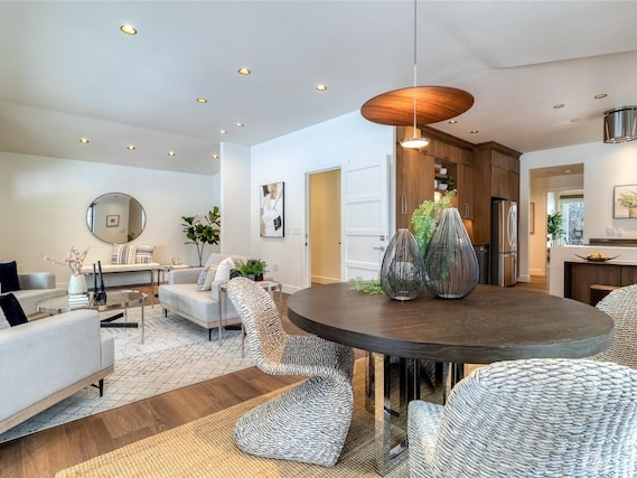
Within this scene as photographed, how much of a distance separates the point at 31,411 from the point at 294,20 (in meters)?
2.94

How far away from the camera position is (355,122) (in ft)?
15.0

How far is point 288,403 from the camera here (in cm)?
167

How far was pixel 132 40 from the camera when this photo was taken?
2.86 m

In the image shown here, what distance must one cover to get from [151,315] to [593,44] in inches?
208

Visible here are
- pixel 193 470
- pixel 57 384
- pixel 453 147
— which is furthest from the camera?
pixel 453 147

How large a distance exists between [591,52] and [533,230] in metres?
6.43

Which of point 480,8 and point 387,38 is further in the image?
point 387,38

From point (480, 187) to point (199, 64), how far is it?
501cm

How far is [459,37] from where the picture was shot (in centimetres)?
263

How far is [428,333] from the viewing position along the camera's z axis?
1.08 meters

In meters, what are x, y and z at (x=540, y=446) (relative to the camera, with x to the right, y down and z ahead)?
(0.41, 0.38, 0.61)

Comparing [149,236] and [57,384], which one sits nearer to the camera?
[57,384]

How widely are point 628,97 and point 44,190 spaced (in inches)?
355

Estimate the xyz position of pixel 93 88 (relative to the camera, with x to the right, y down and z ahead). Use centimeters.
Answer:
(-256, -171, 388)

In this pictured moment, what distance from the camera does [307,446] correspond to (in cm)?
157

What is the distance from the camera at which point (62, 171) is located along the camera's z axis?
253 inches

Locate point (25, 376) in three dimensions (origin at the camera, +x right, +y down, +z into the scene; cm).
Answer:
(-148, 70, 174)

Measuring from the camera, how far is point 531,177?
7351 millimetres

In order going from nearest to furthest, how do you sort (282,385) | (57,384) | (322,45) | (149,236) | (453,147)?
1. (57,384)
2. (282,385)
3. (322,45)
4. (453,147)
5. (149,236)

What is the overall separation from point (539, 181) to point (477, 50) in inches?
264

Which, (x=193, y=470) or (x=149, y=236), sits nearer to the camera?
(x=193, y=470)

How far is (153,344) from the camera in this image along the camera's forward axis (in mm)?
3265
